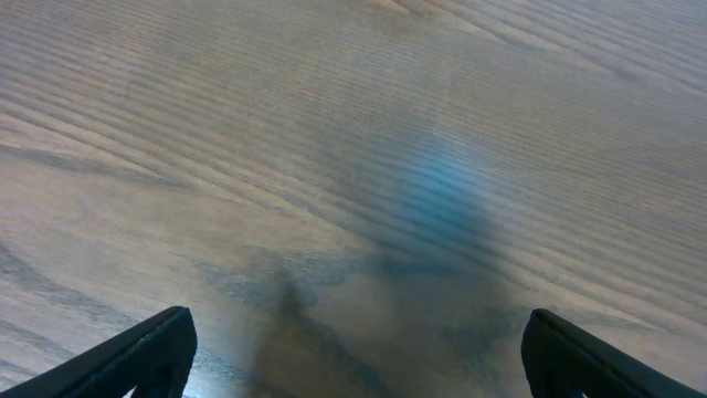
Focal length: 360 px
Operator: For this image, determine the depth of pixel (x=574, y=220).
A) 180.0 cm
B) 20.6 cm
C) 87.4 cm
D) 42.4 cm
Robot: B)
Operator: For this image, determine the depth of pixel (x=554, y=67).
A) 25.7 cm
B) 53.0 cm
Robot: A)
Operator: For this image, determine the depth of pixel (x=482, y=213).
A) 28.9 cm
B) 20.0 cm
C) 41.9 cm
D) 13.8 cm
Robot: B)
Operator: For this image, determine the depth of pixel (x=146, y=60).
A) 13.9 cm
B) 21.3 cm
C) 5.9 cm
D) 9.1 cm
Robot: B)
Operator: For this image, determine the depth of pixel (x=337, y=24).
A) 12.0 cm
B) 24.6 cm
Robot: B)
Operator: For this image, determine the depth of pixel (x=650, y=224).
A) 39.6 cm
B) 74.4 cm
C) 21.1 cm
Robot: C)
